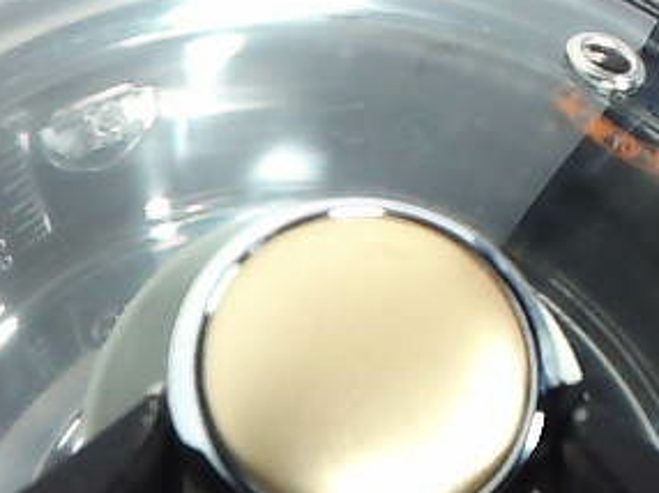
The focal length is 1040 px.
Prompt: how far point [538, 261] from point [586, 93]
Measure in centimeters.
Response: I'd say 4.2 centimeters.

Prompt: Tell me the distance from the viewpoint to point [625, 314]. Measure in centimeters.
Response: 23.9 centimeters, roughly.

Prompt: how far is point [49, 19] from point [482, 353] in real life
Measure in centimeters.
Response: About 13.3 centimeters apart.

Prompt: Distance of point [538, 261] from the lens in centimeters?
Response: Estimated at 24.1 centimeters.

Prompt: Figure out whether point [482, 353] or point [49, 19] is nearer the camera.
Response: The closer one is point [482, 353].

